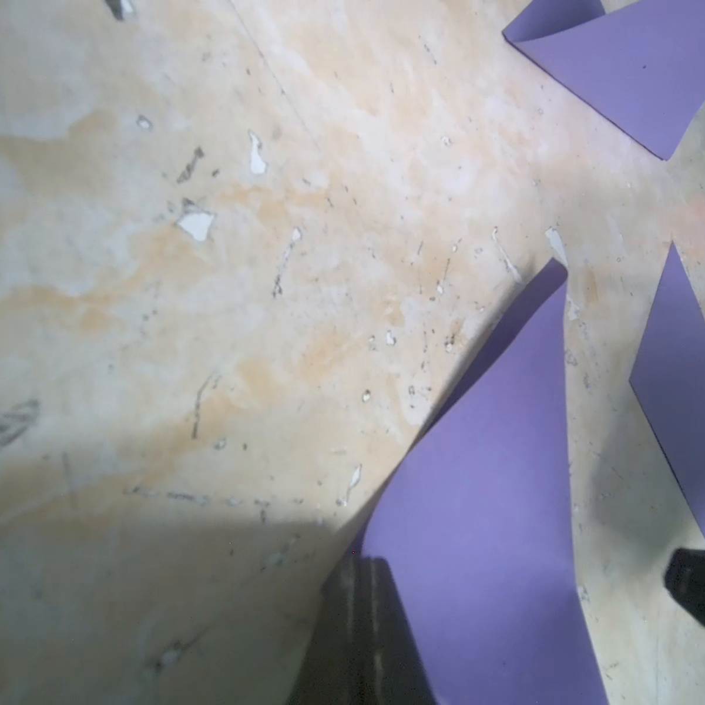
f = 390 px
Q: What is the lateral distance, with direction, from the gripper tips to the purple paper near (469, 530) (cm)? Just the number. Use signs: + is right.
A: 2.8
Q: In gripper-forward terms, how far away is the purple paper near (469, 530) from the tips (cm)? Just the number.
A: 1.6
